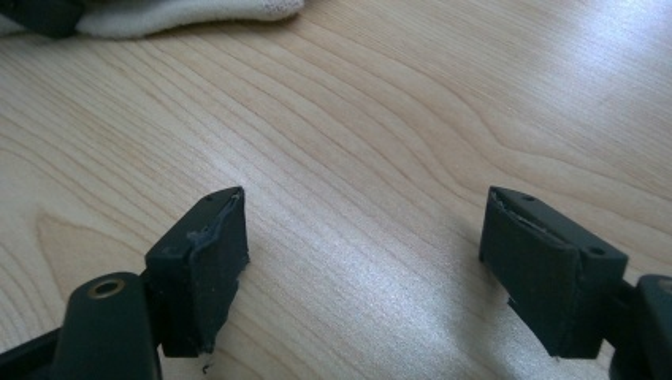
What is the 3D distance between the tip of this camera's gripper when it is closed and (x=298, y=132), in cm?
4.0

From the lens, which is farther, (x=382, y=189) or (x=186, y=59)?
(x=186, y=59)

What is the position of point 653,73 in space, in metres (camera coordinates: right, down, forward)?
(0.133, -0.049, 0.144)

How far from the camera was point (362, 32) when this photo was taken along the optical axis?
15.7 centimetres

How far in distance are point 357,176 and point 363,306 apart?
0.04 metres

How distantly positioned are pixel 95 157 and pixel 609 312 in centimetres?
15.1

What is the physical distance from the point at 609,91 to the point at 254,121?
0.14 m

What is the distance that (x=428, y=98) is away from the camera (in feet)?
0.45

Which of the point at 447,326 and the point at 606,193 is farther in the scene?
the point at 606,193

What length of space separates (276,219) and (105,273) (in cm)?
5.3

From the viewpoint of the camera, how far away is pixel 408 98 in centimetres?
13.7

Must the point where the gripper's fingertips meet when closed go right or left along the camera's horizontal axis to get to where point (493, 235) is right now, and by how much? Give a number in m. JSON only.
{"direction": "right", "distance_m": 0.030}

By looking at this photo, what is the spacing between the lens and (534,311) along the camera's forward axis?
0.07m

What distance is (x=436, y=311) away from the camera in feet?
0.32

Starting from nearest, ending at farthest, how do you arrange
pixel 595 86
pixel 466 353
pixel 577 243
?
pixel 577 243
pixel 466 353
pixel 595 86

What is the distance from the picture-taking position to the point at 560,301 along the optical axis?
0.06 m

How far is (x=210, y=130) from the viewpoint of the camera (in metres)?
0.13

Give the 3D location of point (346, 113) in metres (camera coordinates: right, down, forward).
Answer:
(0.004, -0.030, 0.134)

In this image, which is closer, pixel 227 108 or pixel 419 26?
pixel 227 108

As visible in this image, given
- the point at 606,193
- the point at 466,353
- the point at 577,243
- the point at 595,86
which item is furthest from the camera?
the point at 595,86

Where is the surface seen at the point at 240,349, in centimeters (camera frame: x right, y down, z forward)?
(-2.6, 4.3, 9.3)

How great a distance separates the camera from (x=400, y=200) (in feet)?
0.38

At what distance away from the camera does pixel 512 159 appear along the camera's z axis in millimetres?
123

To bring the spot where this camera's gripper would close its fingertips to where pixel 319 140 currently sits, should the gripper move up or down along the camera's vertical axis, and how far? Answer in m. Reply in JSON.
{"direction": "up", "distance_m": 0.025}

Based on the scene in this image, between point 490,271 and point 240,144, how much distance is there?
0.309 ft

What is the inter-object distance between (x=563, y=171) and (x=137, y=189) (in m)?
0.15

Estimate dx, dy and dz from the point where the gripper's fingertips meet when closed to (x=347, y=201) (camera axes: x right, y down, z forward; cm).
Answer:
(-0.5, -0.2, 0.3)
